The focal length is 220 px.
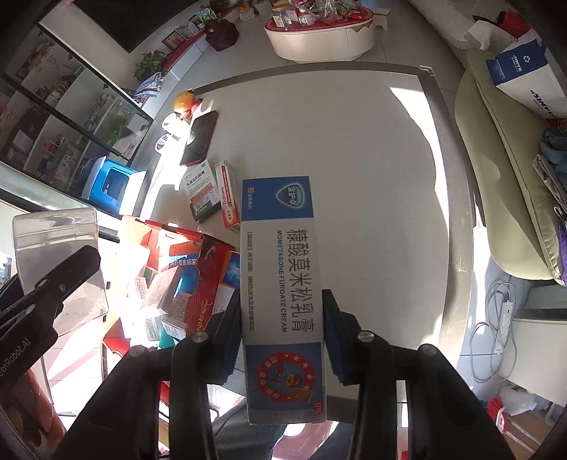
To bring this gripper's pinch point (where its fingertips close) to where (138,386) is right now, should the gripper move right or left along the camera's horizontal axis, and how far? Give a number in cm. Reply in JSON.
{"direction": "left", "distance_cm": 5.0}

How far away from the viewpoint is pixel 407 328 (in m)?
0.255

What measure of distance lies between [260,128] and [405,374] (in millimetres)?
468

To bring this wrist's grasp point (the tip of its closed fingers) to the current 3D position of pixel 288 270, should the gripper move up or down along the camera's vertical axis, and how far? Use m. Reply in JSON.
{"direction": "up", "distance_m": 0.020}

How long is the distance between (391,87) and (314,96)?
17.9 centimetres

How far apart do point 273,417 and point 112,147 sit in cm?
197.8

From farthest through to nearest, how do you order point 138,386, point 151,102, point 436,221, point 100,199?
point 151,102, point 100,199, point 436,221, point 138,386

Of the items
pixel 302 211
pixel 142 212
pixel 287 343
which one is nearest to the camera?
pixel 287 343

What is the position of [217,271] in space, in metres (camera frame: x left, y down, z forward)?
(0.097, 0.050, 0.313)

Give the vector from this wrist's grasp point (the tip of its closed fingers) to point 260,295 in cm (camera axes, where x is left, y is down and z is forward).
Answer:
(1.2, -0.7, -1.9)

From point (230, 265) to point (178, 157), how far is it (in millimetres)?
344

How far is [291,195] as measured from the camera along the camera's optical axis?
0.130m

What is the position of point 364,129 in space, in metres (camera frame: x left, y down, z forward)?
(-0.151, -0.201, 0.347)

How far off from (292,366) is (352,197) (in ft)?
0.930

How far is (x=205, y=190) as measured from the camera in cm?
39.4

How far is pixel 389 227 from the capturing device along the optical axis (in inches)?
11.72

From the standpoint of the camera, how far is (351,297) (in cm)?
29.3

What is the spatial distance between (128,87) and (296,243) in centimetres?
229.9

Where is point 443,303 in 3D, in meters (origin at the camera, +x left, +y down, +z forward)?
(-0.235, 0.096, 0.244)

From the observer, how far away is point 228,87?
0.508 m

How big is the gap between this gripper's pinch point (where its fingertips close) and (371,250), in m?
0.213

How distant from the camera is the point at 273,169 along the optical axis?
1.257 feet

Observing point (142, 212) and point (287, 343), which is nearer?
point (287, 343)

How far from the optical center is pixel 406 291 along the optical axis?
0.269 metres

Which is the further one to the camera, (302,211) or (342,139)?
(342,139)

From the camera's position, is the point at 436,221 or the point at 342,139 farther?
the point at 342,139

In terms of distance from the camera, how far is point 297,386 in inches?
3.53
